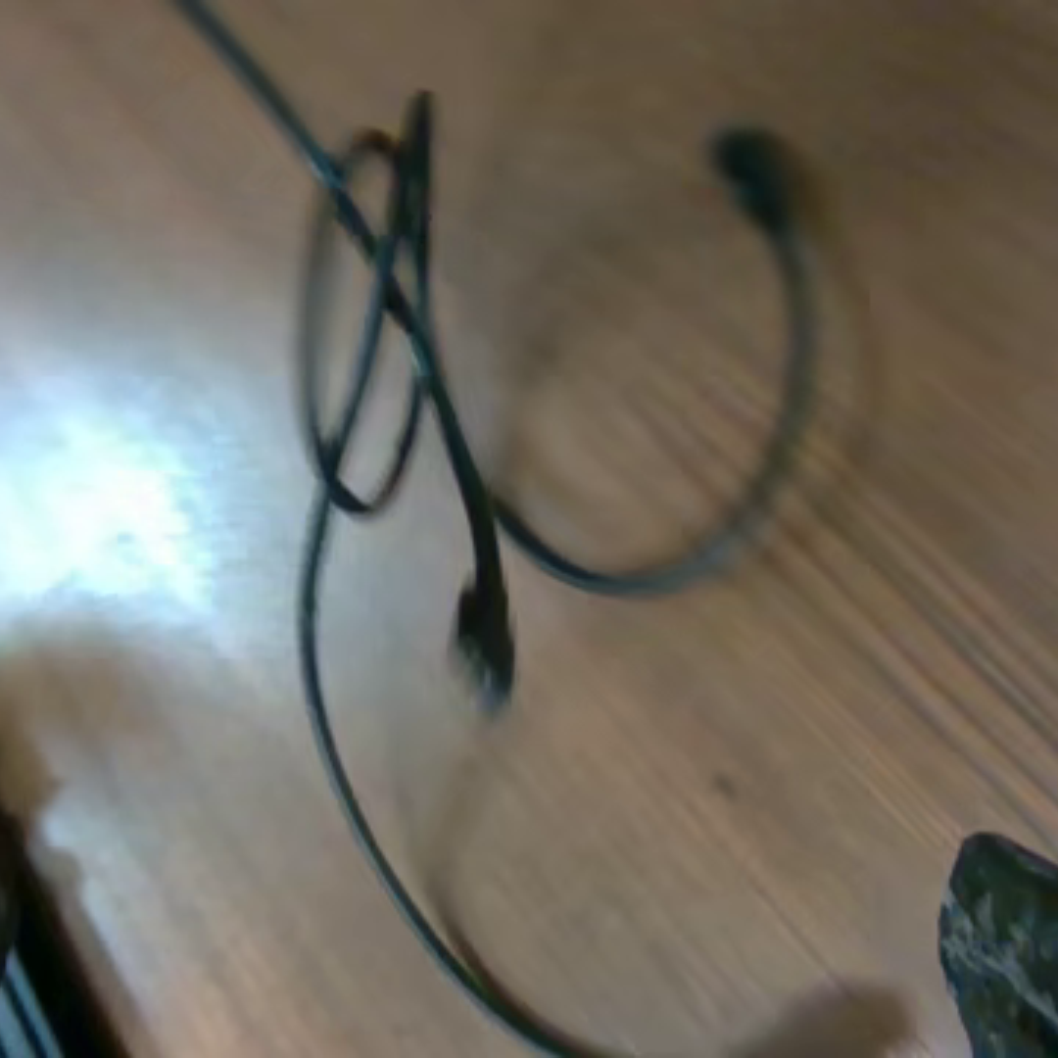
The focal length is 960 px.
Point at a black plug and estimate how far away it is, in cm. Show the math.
Location: (483, 627)
Endpoints: (484, 589), (484, 709)
Apparent size = 709 - 589 = 120 px
Actual size ≈ 4.1 cm
Distance = focal length × actual size / apparent size = 960 × 4.1 / 120 = 32.8 cm
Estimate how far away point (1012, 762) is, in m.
0.255
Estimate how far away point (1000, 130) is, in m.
0.277
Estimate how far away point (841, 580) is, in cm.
28.1
